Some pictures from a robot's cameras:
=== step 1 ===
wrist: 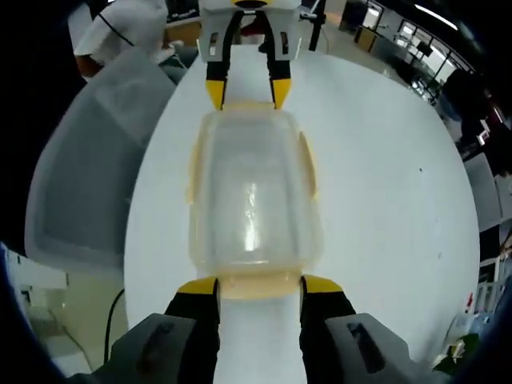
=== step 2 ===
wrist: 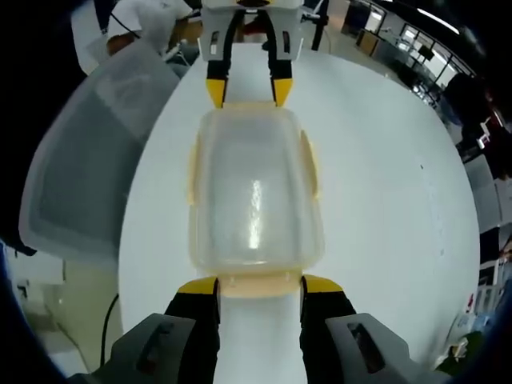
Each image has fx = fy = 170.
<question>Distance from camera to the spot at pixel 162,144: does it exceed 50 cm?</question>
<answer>No.</answer>
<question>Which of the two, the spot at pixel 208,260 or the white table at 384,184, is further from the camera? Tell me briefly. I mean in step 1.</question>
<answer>It's the white table at 384,184.</answer>
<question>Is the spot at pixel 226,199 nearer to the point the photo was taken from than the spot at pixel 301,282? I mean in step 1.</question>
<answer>No.</answer>
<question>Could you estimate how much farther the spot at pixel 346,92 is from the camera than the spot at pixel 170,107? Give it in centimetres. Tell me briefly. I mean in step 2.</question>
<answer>Roughly 5.3 cm farther from the camera.</answer>
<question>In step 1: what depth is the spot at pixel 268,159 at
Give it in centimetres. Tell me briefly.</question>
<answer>It's roughly 20.5 cm from the lens.</answer>
